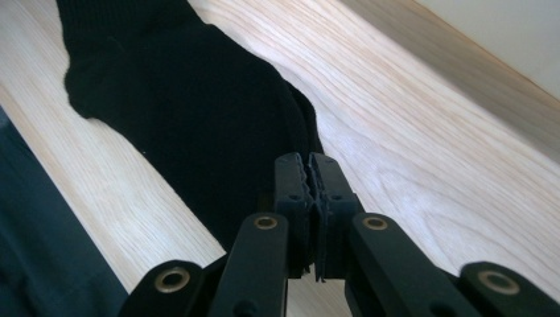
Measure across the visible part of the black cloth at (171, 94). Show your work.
Real size ≈ 7.8 cm
Endpoints: (130, 140), (225, 36)
Size in the image = sqrt((225 - 130)^2 + (140 - 36)^2) = 141 px
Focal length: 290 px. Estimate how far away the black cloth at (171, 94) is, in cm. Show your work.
Distance = focal length * real size / size in the image = 290 * 7.8 / 141 = 16.0 cm
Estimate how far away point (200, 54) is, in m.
0.158
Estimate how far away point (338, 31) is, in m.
0.157
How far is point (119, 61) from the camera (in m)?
0.167
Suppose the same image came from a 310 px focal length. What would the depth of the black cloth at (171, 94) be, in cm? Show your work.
Distance = focal length * real size / size in the image = 310 * 7.8 / 141 = 17.1 cm
